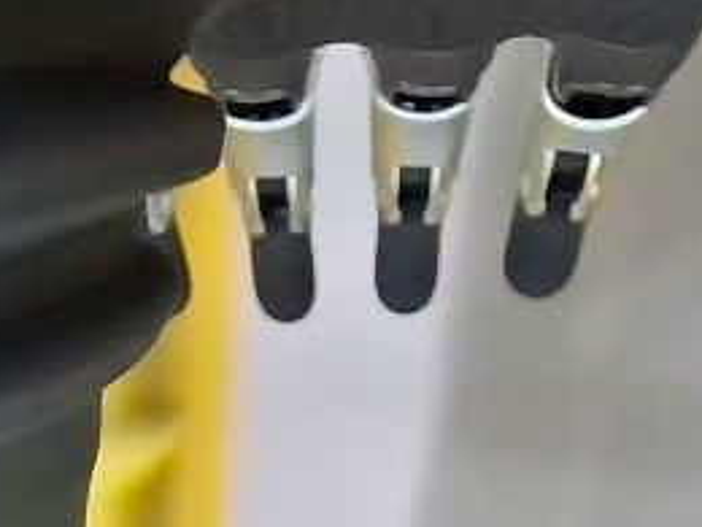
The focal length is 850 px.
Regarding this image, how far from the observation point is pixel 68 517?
0.252 ft

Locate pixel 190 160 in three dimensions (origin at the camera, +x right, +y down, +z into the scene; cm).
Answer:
(-1.4, -0.8, 7.6)

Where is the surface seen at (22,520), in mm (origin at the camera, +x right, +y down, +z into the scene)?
(-28, 22, 71)

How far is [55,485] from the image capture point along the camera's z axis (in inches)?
2.89

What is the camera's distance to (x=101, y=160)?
0.218ft

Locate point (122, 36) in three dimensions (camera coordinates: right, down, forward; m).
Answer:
(-0.016, -0.016, 0.067)

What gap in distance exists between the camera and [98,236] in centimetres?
7.5

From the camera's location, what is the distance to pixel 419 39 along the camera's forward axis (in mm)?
100

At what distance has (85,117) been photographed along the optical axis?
0.065 m

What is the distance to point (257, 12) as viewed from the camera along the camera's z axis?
0.097 m

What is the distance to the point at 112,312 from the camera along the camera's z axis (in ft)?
0.245

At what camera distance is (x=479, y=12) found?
0.312ft
